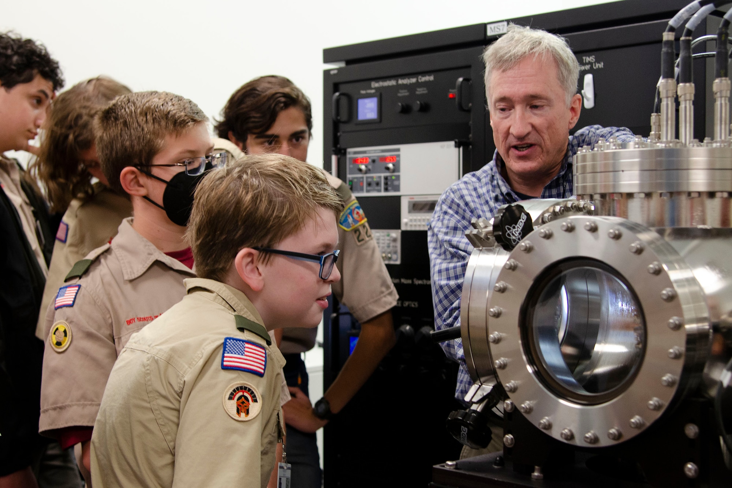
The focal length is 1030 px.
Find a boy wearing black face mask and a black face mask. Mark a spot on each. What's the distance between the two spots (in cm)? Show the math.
Boy wearing black face mask: at (130, 261), depth ~ 198.2 cm
Black face mask: at (178, 196), depth ~ 201.1 cm
Difference in the image plane ~ 15.4 cm
Depth difference = 201.1 - 198.2 = 2.9 cm
Total distance = sqrt(difference in the image plane**2 + depth difference**2) = sqrt(15.4**2 + 2.9**2) = 15.7 cm
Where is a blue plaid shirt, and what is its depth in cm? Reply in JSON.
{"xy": [484, 204], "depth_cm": 205.7}
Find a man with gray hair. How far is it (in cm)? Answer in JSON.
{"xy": [515, 162], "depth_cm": 205.8}
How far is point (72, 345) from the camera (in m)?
1.868
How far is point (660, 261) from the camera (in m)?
1.294
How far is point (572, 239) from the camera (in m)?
1.349
